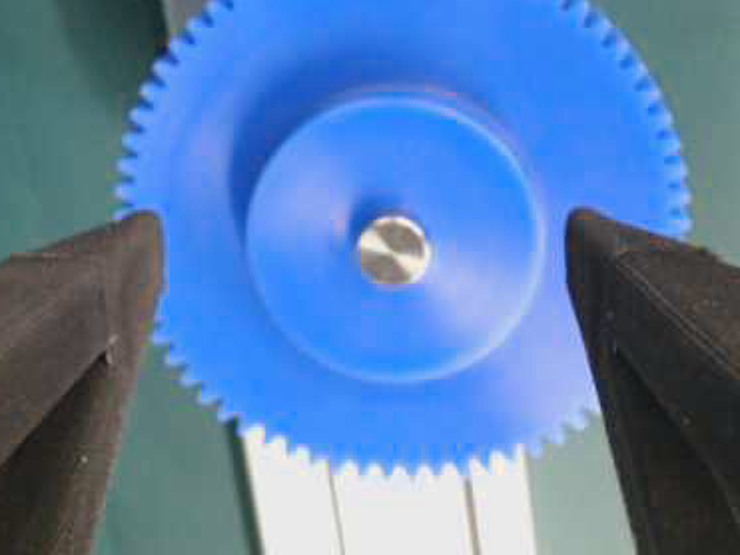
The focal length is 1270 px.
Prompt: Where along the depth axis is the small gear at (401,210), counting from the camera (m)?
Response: approx. 0.219 m

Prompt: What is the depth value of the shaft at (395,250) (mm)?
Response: approx. 218 mm

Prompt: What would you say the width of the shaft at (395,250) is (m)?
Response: approx. 0.012 m

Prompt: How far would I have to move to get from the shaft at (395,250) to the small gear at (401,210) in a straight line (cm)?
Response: approx. 0.7 cm

